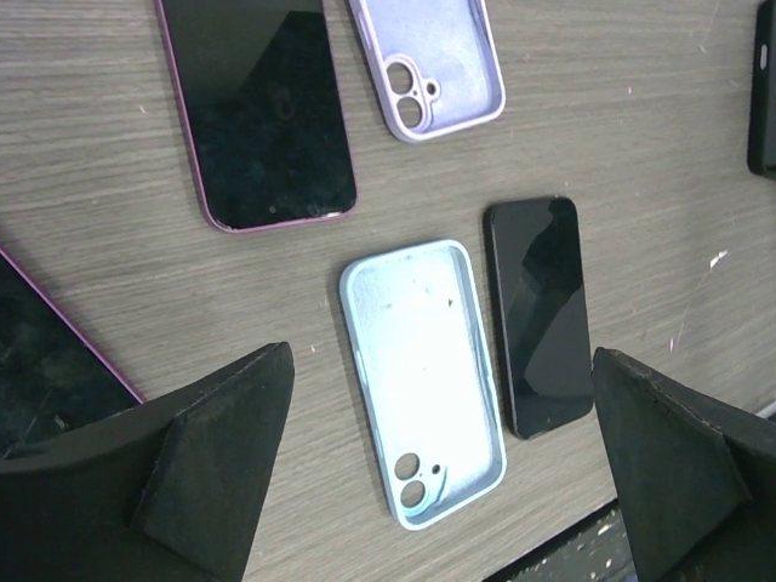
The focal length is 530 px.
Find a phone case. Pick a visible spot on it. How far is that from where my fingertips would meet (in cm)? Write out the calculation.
Where the fingertips would meet: at (438, 356), depth ≈ 14.9 cm
Phone case: at (409, 294), depth ≈ 28.4 cm
Ahead = object depth - fingertip depth = 28.4 - 14.9 = 13.5 cm
Right of the fingertips ≈ -1.9 cm
Down from the fingertips ≈ -1.7 cm
Total distance = √(ahead² + right² + down²) = √(13.5² + (-1.9)² + (-1.7)²) = 13.7 cm
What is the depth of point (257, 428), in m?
0.122
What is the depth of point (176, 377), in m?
0.230
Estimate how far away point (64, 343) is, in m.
0.201
